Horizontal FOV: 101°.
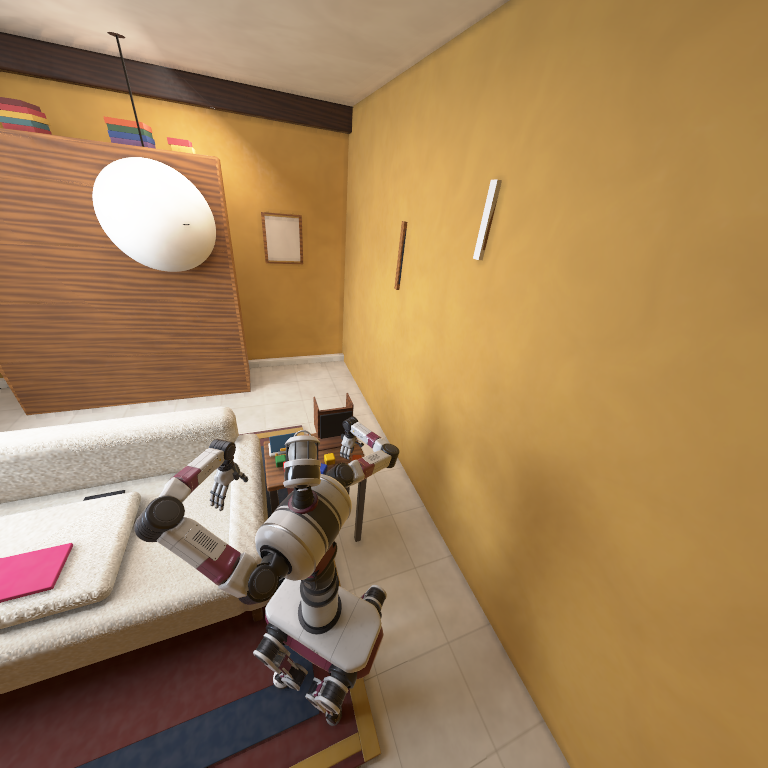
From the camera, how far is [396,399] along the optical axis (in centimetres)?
299.1

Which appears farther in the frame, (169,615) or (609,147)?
(169,615)

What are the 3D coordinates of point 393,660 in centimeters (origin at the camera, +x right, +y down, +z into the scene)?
(5.3, 154.7, 175.1)

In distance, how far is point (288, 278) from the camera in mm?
4009

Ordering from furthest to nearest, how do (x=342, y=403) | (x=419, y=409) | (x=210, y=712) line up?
(x=342, y=403)
(x=419, y=409)
(x=210, y=712)

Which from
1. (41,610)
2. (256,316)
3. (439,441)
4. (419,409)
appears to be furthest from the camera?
(256,316)

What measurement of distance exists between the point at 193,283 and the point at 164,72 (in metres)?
1.738

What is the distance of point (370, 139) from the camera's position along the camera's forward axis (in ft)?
9.564

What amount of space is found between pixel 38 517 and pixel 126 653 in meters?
0.861

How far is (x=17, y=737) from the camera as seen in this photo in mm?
1367

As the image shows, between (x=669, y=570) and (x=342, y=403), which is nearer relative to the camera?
(x=669, y=570)

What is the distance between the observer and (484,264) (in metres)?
1.659

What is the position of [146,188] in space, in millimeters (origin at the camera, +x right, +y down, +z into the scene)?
(-1787, -1471, 2355)

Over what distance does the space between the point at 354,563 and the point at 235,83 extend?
4.236 meters

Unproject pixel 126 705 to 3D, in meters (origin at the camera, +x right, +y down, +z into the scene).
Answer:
(-1.217, 1.519, 1.479)

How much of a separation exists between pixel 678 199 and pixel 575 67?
66.3 centimetres

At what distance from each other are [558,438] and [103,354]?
395.9 cm

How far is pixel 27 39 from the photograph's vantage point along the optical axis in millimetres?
2373

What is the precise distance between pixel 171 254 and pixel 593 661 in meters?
3.688

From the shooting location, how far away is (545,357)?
1363mm

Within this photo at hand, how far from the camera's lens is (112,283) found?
2.827 m

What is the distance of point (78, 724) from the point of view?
4.643 ft

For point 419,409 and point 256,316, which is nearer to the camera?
point 419,409
